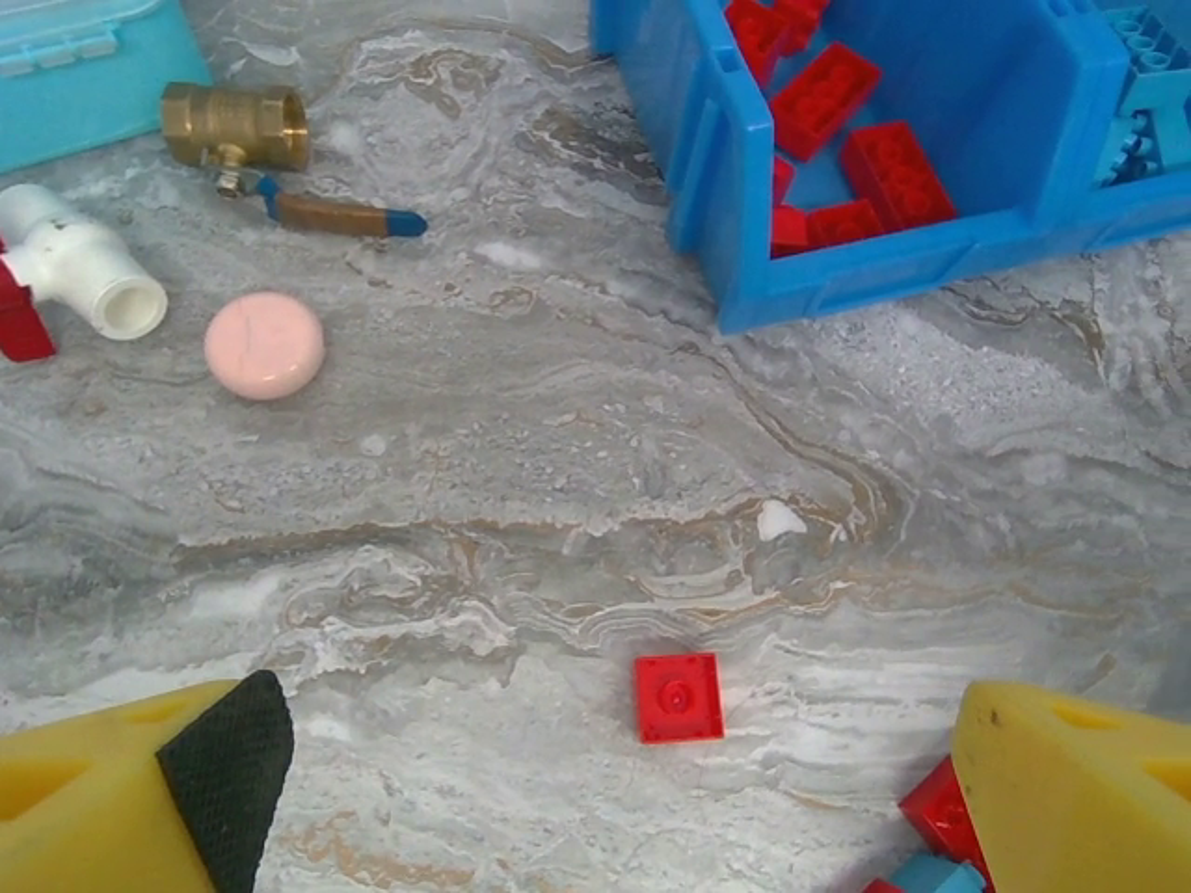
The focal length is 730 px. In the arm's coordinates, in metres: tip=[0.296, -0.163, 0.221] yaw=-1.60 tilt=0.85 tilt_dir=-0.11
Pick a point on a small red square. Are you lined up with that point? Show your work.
Small red square: pixel (676, 683)
Spot straight below the gripper: (565, 746)
Error right in the image ~ 0.041 m
Error up in the image ~ 0.022 m
Image right, in the arm's axes = (cos(yaw), sin(yaw)) = (cos(-1.60), sin(-1.60)) = (-0.029, -1.000)
Image up, in the arm's axes = (-sin(yaw), cos(yaw)) = (1.000, -0.029)
Move = error right * image right + error up * image up = 0.041 * (-0.029, -1.000) + 0.022 * (1.000, -0.029) = (0.021, -0.042) m
Goal = tip + move = (0.296, -0.163) + (0.021, -0.042) = (0.317, -0.205) m
Distance to move = sqrt(0.021**2 + (-0.042)**2) = 0.047 m
Lined up (within 0.02 m)? 0.047 >= 0.02, so no
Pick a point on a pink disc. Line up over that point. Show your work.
Pink disc: pixel (267, 352)
Spot straight below the gripper: (565, 746)
Error right in the image ~ -0.132 m
Error up in the image ~ 0.153 m
Image right, in the arm's axes = (cos(yaw), sin(yaw)) = (cos(-1.60), sin(-1.60)) = (-0.029, -1.000)
Image up, in the arm's axes = (-sin(yaw), cos(yaw)) = (1.000, -0.029)
Move = error right * image right + error up * image up = -0.132 * (-0.029, -1.000) + 0.153 * (1.000, -0.029) = (0.157, 0.128) m
Goal = tip + move = (0.296, -0.163) + (0.157, 0.128) = (0.453, -0.035) m
Distance to move = sqrt(0.157**2 + 0.128**2) = 0.203 m
Lined up before the move (within 0.02 m)? 0.203 >= 0.02, so no
